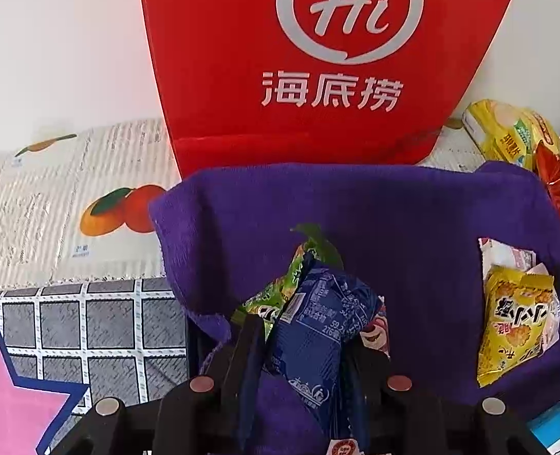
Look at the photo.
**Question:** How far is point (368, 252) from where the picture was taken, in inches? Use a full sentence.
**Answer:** Point (368, 252) is at a depth of 8.8 inches.

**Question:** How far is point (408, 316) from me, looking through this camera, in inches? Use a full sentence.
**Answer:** The camera's distance to point (408, 316) comes out to 7.8 inches.

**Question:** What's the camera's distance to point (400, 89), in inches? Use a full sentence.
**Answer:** From the viewpoint of this photo, point (400, 89) is 7.5 inches away.

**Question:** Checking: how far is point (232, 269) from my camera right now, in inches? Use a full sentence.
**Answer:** The distance from the camera to point (232, 269) is 8.0 inches.

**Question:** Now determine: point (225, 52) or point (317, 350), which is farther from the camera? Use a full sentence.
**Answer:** Of point (225, 52) and point (317, 350), the one farther from the camera is point (225, 52).

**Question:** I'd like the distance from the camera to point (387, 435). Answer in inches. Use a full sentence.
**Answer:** The depth of point (387, 435) is 2.3 inches.

